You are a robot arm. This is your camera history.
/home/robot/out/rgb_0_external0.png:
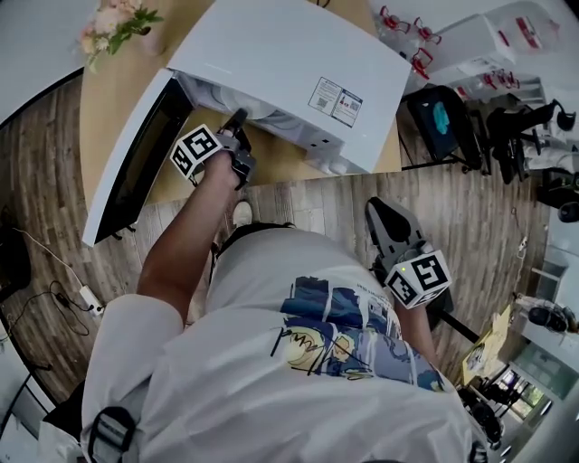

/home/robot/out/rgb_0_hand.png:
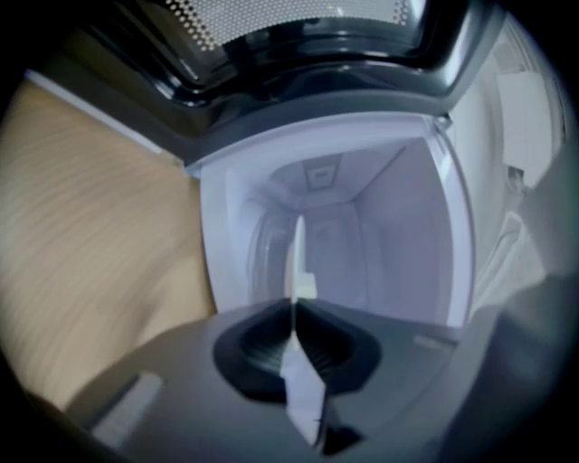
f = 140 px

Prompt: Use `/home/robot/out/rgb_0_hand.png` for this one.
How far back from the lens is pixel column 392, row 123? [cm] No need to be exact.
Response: The depth is 7 cm.

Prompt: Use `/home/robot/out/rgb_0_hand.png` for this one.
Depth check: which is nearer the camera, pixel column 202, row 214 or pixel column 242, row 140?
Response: That would be pixel column 242, row 140.

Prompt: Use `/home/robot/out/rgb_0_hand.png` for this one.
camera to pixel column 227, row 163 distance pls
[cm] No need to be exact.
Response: Pixel column 227, row 163 sits about 11 cm away.

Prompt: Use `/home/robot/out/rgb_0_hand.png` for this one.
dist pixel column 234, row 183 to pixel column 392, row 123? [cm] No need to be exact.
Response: It comes to 14 cm.

